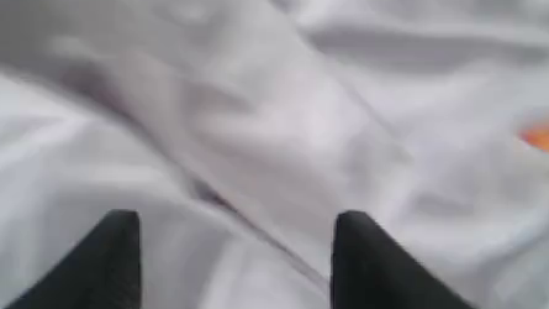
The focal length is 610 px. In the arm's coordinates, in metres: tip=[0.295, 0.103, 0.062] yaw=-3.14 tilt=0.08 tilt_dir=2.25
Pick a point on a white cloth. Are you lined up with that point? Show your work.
White cloth: pixel (248, 98)
Where the gripper would land: (219, 92)
Error right in the picture ≈ 0.009 m
Error up in the picture ≈ -0.002 m
Picture right, in the arm's axes = (cos(yaw), sin(yaw)) = (cos(-3.14), sin(-3.14)) = (-1.000, -0.002)
Picture up, in the arm's axes = (-sin(yaw), cos(yaw)) = (0.002, -1.000)
Move = error right · picture right + error up · picture up = 0.009 · (-1.000, -0.002) + (-0.002) · (0.002, -1.000) = (-0.009, 0.002) m
Goal = tip + move = (0.295, 0.103) + (-0.009, 0.002) = (0.286, 0.105) m
Length of the move = √((-0.009)² + 0.002²) = 0.009 m
Lined up (within 0.02 m)? 0.009 < 0.02, so yes
